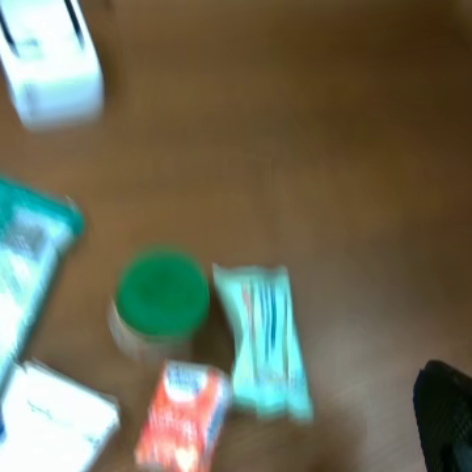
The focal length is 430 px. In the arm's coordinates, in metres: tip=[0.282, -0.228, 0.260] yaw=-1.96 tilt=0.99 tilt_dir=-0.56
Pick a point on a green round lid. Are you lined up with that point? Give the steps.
Green round lid: at (163, 299)
Spot straight below the gripper: (107, 448)
Error right in the image ≈ 0.023 m
Error up in the image ≈ 0.092 m
Image right, in the arm's axes = (cos(yaw), sin(yaw)) = (cos(-1.96), sin(-1.96)) = (-0.379, -0.925)
Image up, in the arm's axes = (-sin(yaw), cos(yaw)) = (0.925, -0.379)
Move = error right · image right + error up · image up = 0.023 · (-0.379, -0.925) + 0.092 · (0.925, -0.379) = (0.076, -0.056) m
Goal = tip + move = (0.282, -0.228) + (0.076, -0.056) = (0.358, -0.284) m
Length of the move = √(0.076² + (-0.056)²) = 0.094 m
Lined up (within 0.02 m)? 0.094 ≥ 0.02, so no
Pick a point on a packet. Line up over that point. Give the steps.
Packet: at (253, 287)
Spot straight below the gripper: (107, 448)
Error right in the image ≈ 0.109 m
Error up in the image ≈ 0.128 m
Image right, in the arm's axes = (cos(yaw), sin(yaw)) = (cos(-1.96), sin(-1.96)) = (-0.379, -0.925)
Image up, in the arm's axes = (-sin(yaw), cos(yaw)) = (0.925, -0.379)
Move = error right · image right + error up · image up = 0.109 · (-0.379, -0.925) + 0.128 · (0.925, -0.379) = (0.077, -0.149) m
Goal = tip + move = (0.282, -0.228) + (0.077, -0.149) = (0.359, -0.377) m
Length of the move = √(0.077² + (-0.149)²) = 0.168 m
Already lined up (within 0.02 m)? 0.168 ≥ 0.02, so no
